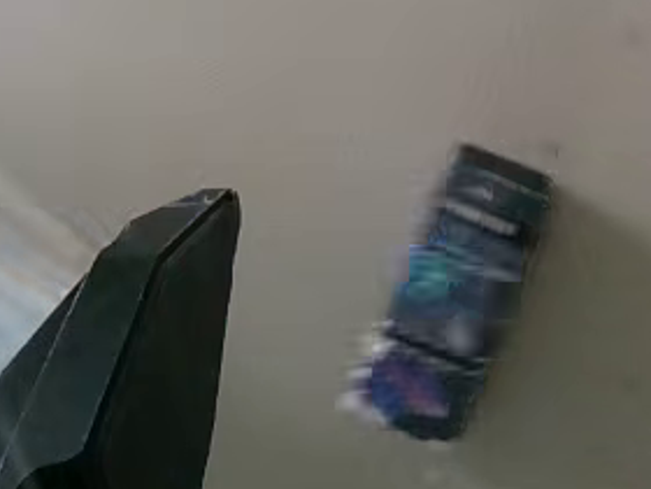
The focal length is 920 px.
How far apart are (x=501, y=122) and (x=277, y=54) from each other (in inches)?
1.72

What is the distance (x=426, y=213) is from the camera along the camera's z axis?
0.511 feet

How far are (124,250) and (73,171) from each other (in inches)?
3.29

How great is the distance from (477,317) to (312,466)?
0.043 metres

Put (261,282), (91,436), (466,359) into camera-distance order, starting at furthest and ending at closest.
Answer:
1. (261,282)
2. (466,359)
3. (91,436)

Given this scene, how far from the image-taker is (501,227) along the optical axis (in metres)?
0.136

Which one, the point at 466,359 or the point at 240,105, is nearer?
the point at 466,359

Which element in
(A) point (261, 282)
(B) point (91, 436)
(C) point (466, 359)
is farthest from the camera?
(A) point (261, 282)

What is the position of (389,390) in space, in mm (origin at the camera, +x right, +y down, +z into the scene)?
(10, 21, 137)

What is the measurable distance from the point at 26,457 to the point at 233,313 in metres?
0.089

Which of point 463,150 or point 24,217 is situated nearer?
point 463,150

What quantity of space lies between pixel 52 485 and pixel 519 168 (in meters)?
0.085

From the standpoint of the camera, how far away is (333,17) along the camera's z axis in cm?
16.5

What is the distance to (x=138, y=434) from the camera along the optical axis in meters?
0.088

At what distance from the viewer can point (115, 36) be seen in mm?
180

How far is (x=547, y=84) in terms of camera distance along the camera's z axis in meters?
0.150

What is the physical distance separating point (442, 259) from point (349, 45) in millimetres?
48

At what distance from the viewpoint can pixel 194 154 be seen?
17.2cm

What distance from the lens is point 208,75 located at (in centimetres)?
17.2

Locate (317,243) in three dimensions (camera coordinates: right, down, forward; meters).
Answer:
(-0.001, 0.000, 0.162)

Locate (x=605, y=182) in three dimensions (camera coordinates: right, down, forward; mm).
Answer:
(46, -10, 146)

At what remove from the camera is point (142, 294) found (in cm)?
9.5

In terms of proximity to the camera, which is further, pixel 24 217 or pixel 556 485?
pixel 24 217
